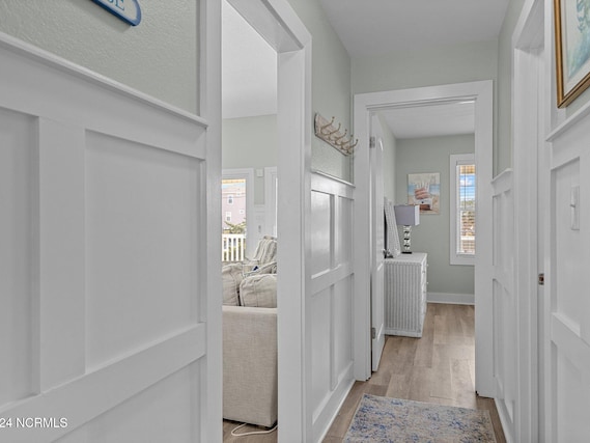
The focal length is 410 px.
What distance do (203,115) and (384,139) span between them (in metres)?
4.08

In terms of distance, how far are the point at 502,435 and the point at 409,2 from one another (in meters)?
2.50

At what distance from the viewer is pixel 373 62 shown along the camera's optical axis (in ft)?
9.87

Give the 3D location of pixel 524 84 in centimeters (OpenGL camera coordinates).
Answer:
(113, 68, -198)

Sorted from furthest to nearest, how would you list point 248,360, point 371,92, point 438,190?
1. point 438,190
2. point 371,92
3. point 248,360

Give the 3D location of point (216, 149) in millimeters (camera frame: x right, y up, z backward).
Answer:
(-225, 205, -1170)

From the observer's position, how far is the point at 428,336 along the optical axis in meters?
4.16

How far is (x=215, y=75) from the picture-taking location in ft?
3.83

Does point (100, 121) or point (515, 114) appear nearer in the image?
point (100, 121)

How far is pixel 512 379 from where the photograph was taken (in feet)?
7.00

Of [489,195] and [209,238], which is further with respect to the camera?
[489,195]

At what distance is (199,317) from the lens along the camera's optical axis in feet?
3.64

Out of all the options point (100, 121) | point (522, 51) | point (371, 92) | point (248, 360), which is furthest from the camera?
point (371, 92)

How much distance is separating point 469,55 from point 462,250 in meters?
3.68

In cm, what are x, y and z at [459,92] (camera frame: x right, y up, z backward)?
(114, 89, -277)

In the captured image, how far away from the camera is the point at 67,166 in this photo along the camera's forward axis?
28.2 inches

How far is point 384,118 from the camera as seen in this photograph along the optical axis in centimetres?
493

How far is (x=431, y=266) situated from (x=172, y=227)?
556cm

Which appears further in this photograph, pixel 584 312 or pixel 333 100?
pixel 333 100

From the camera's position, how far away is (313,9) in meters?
2.23

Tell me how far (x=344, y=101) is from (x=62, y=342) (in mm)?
2527

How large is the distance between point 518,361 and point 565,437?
2.44 ft

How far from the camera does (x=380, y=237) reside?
3477 millimetres
